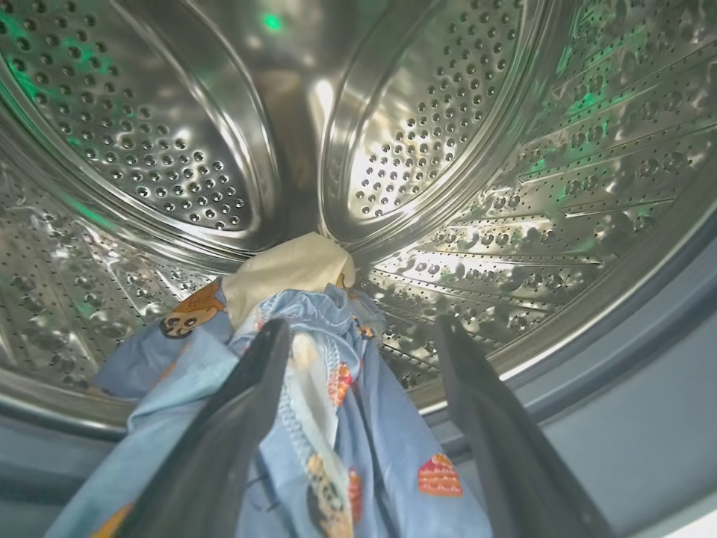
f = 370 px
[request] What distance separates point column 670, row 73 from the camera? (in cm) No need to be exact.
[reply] 25 cm.
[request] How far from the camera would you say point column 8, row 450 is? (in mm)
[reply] 115 mm.
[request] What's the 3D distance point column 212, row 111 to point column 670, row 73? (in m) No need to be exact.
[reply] 0.37 m.
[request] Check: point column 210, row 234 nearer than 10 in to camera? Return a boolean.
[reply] False
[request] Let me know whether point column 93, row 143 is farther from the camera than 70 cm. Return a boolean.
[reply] False
